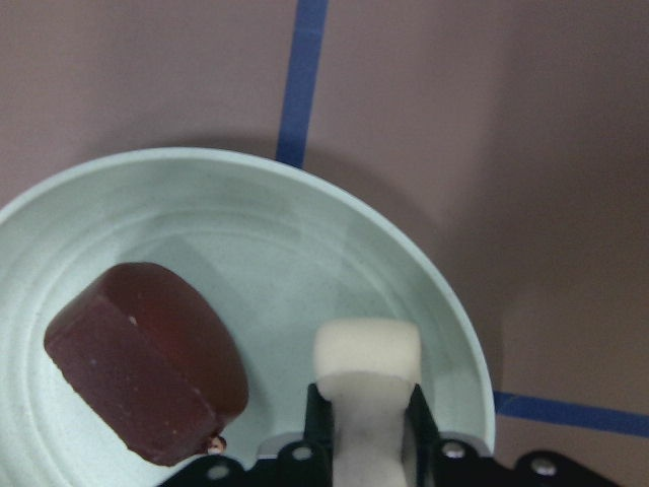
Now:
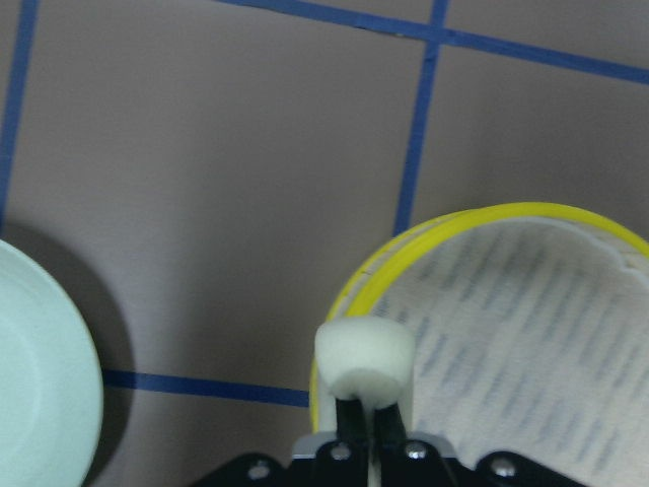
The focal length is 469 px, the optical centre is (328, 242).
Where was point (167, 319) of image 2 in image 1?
[557, 318]
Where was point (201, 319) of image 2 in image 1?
[610, 321]
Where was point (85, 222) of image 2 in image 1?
[441, 155]
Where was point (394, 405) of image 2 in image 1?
on the gripper
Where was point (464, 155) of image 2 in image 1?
out of view
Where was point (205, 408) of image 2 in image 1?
[592, 449]
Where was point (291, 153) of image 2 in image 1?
out of view
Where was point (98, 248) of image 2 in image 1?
[459, 199]
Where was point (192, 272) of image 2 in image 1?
[609, 246]
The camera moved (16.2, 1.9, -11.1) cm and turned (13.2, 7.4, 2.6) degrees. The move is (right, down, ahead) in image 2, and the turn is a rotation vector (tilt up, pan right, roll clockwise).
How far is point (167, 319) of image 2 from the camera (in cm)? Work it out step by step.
Same point in image 1: (557, 318)
Lens distortion: small
Corrected for the turn = (557, 318) rotated by (-13.2, -7.4, -2.6) degrees = (503, 418)
Disparity in x = 503 − 167 = 336 px
Pixels from centre = 503 − 328 = 175 px
Depth = (focal length × move right − pixels from centre × move ahead) / disparity = (469 × 16.2 − 175 × (-11.1)) / 336 = (7597.8 − (-1942.5)) / 336 = 9540.3 / 336 = 28.4 cm
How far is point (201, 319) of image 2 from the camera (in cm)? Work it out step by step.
Same point in image 1: (610, 321)
Lens distortion: small
Corrected for the turn = (610, 321) rotated by (-13.2, -7.4, -2.6) degrees = (553, 417)
Disparity in x = 553 − 201 = 352 px
Pixels from centre = 553 − 328 = 225 px
Depth = (focal length × move right − pixels from centre × move ahead) / disparity = (469 × 16.2 − 225 × (-11.1)) / 352 = (7597.8 − (-2497.5)) / 352 = 10095.3 / 352 = 28.7 cm
